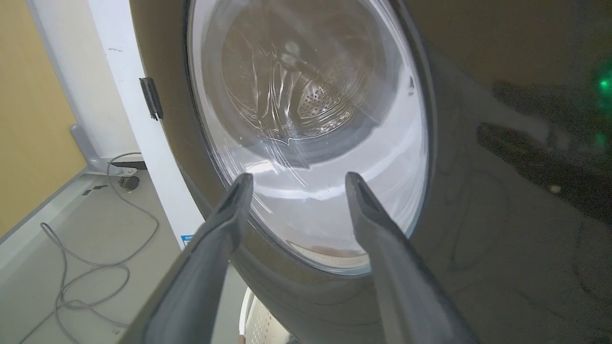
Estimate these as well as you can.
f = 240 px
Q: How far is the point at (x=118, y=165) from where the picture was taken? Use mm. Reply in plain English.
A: From the lens, the point at (x=118, y=165) is about 985 mm away.
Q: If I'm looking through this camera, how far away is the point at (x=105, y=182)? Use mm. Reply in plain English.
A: Relative to the camera, the point at (x=105, y=182) sits at a depth of 956 mm.
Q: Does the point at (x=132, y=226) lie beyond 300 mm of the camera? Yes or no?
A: yes
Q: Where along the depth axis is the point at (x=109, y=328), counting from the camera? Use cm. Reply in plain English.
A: The camera is separated from the point at (x=109, y=328) by 50.1 cm.
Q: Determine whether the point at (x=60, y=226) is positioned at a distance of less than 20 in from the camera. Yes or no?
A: no
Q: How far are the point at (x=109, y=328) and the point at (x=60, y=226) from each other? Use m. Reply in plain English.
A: The point at (x=109, y=328) and the point at (x=60, y=226) sit about 0.497 m from each other.
